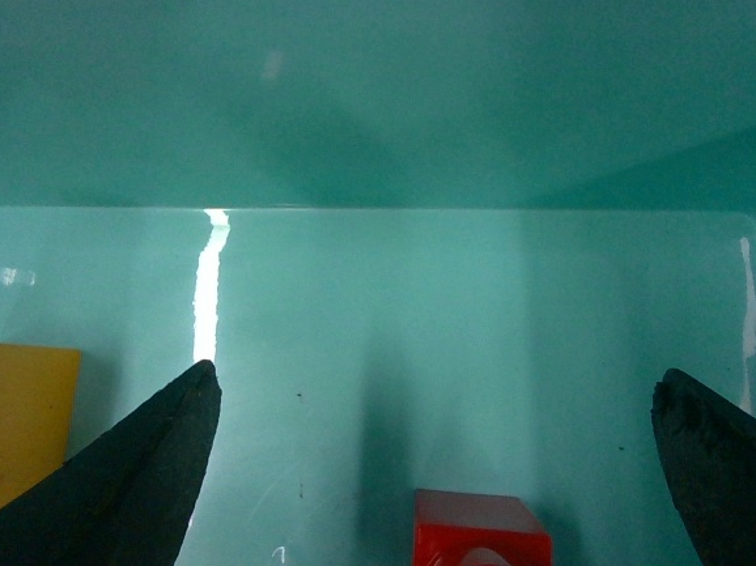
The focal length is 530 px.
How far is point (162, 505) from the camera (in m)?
0.080
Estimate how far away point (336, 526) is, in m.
0.153
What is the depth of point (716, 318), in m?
0.160
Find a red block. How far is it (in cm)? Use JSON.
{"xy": [481, 528], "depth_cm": 11.5}
